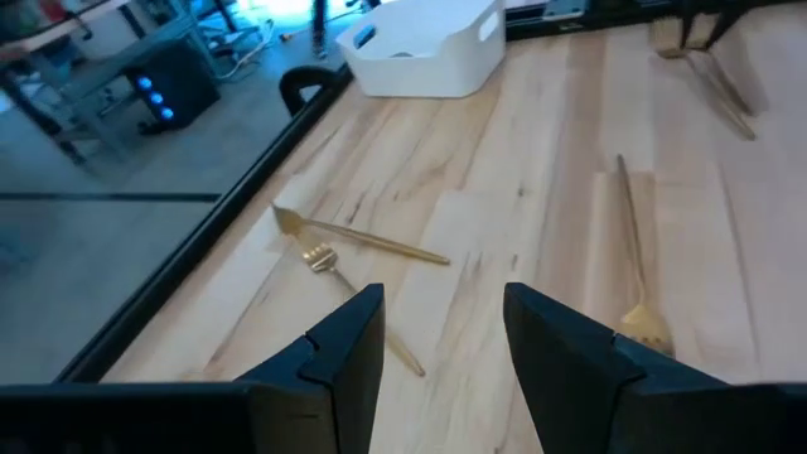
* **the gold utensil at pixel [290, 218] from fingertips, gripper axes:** Left by 128 mm, then down by 73 mm, then forward by 292 mm
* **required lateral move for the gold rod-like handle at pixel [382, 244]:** Left
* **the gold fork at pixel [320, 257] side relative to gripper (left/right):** Left
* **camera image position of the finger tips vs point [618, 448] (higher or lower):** Higher
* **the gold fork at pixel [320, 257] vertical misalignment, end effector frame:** Down by 93 mm
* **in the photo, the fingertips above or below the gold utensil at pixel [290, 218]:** Below
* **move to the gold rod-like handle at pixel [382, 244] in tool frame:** Left by 33 mm, then down by 78 mm, then forward by 237 mm
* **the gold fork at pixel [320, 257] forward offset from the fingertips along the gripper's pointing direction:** 240 mm
